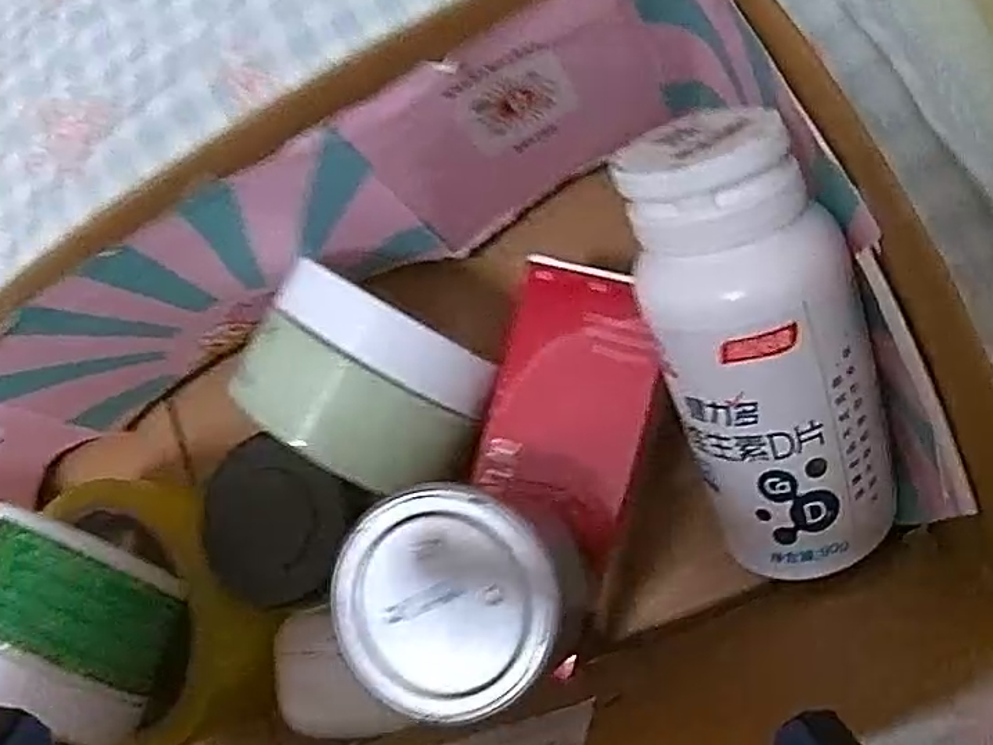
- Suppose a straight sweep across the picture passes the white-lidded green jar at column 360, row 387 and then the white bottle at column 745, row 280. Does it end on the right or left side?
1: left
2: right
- 2
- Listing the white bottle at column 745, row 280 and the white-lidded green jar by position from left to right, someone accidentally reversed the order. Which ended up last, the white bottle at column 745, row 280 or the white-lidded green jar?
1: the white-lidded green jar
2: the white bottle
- 1
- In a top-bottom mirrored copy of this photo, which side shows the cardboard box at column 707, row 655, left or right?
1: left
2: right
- 2
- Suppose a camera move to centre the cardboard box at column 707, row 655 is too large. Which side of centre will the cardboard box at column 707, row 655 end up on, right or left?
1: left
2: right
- 1
